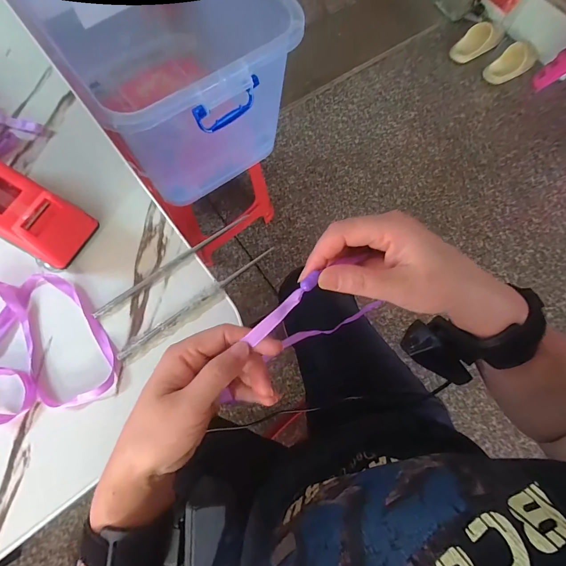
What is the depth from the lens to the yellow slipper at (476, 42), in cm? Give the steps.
Edges: (495, 25), (457, 63)
True span across the view ≈ 20.8 cm
Span in pixels = √((495 - 457)² + (63 - 25)²) = 54 px
Focal length ≈ 340 px
Depth = focal length × true span / span in pixels = 340 × 20.8 / 54 = 131.0 cm
